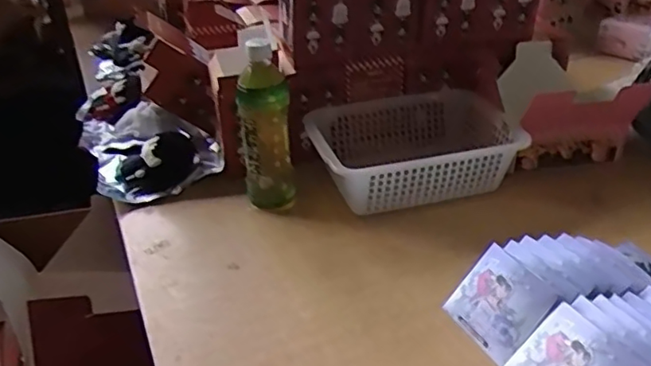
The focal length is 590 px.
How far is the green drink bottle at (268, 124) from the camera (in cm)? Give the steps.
Endpoints: (258, 37), (269, 210)
True span ≈ 22.8 cm
Span in the image = √((269 − 258)² + (210 − 37)²) = 173 px
Depth = focal length × true span ÷ span in the image = 590 × 22.8 ÷ 173 = 77.8 cm
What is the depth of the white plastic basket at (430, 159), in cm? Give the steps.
Endpoints: (325, 165), (529, 135)
True span ≈ 28.8 cm
Span in the image = √((529 − 325)² + (165 − 135)²) = 206 px
Depth = focal length × true span ÷ span in the image = 590 × 28.8 ÷ 206 = 82.5 cm
